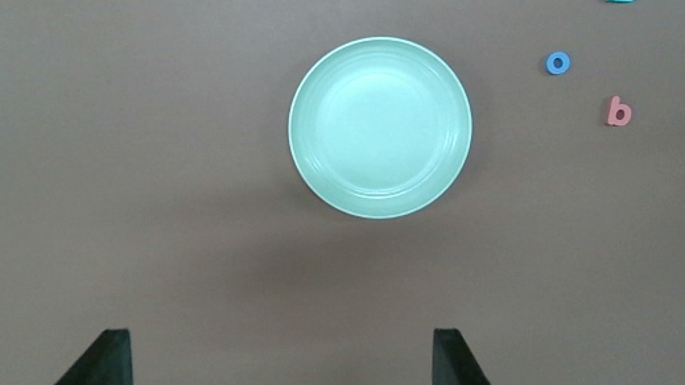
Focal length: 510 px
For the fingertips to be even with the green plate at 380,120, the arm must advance 0.41 m.
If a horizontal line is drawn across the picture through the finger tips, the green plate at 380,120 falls above it.
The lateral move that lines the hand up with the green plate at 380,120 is 0.08 m right.
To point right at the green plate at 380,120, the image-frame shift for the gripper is up.
